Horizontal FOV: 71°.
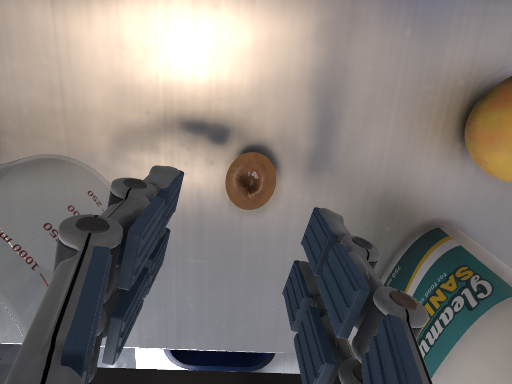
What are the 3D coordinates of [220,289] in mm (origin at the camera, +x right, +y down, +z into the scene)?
(-30, 83, 306)

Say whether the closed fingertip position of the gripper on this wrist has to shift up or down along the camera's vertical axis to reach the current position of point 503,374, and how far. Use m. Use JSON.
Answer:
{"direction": "down", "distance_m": 0.065}

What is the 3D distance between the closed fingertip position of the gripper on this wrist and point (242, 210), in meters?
0.14

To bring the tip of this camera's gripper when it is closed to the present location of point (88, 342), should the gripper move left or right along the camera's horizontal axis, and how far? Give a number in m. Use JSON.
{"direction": "left", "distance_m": 0.019}

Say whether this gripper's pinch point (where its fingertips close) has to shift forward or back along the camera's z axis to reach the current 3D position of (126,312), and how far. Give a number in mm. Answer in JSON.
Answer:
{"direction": "back", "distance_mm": 40}

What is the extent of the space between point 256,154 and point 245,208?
4.1cm

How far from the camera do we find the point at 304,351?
12.8cm

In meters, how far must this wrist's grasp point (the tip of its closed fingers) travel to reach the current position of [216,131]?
0.14

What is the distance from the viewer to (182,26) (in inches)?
9.43

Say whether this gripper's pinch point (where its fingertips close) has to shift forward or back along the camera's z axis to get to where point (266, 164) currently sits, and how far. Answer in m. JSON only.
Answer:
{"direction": "forward", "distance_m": 0.108}

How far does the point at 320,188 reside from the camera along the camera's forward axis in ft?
0.91

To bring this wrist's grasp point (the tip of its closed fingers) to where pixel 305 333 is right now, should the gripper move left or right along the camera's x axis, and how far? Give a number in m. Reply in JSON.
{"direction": "right", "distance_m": 0.027}

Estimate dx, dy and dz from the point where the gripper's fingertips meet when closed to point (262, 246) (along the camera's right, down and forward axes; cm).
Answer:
(1.4, 1.8, 14.7)

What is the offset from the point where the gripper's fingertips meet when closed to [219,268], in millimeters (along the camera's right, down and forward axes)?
(-22, 37, 153)

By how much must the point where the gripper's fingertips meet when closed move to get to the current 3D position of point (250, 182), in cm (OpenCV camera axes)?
(0.4, -3.3, 11.6)

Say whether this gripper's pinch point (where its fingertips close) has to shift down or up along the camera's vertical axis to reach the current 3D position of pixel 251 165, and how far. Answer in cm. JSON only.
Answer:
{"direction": "up", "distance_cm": 4.5}

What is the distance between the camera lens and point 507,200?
28.5 centimetres

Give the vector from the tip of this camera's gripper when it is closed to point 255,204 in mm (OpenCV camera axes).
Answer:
(8, -17, 118)

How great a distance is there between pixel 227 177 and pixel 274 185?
3.4 centimetres

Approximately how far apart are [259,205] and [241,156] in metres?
0.04
